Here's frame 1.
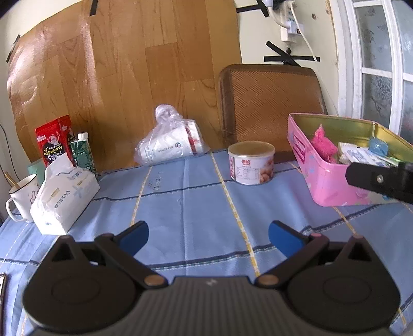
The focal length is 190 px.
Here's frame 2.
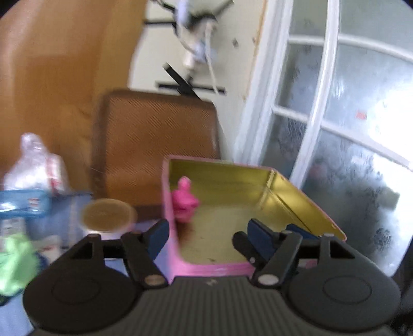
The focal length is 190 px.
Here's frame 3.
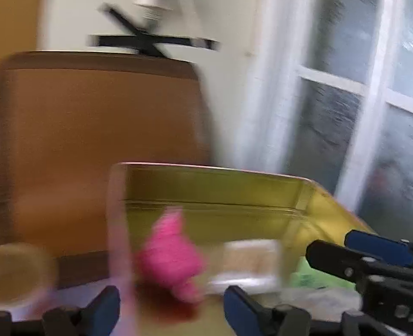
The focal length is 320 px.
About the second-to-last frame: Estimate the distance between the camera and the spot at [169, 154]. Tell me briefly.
498mm from the camera.
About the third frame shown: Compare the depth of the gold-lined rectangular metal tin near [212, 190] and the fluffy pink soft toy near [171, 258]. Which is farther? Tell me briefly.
The gold-lined rectangular metal tin sits farther back.
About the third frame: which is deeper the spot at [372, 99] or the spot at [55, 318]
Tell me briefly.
The spot at [372, 99], by depth.
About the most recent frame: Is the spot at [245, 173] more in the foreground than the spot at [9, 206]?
No.
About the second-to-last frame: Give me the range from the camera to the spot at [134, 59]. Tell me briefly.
Depth: 377mm.
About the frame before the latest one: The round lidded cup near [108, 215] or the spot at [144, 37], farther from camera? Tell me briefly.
The spot at [144, 37], it's more distant.
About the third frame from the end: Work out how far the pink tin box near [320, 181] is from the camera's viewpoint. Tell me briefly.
244mm.
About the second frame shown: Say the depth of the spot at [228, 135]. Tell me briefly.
Roughly 668mm.
